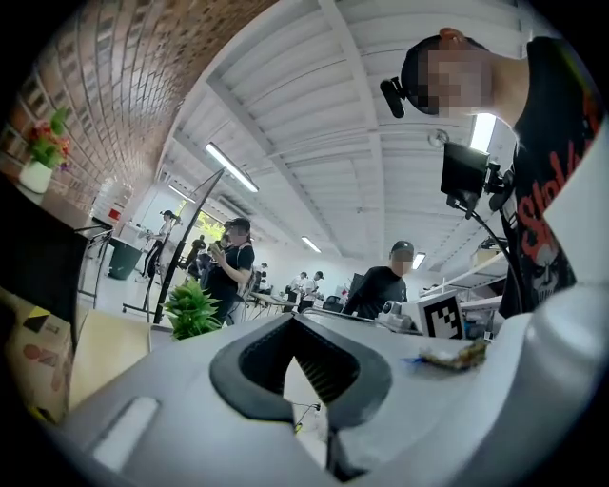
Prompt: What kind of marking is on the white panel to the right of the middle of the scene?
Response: A blocky black-and-white square pattern

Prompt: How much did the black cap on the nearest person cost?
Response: The photo can't tell me what the cap cost.

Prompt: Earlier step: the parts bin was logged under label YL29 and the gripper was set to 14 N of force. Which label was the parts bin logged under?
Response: The parts bin was logged under label YL29.

Prompt: The plant seen at [189, 308] is how far from the camera in m?
Response: 0.33 m

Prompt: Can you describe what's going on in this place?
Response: This is a fisheye view of a bright workspace with a white beamed ceiling and a brick wall on one side. Several people are standing around the room, including one close by on the right wearing a cap, and a dark gripper reaches over a pale surface in the foreground. There is some greenery on the left and long ceiling lights overhead.

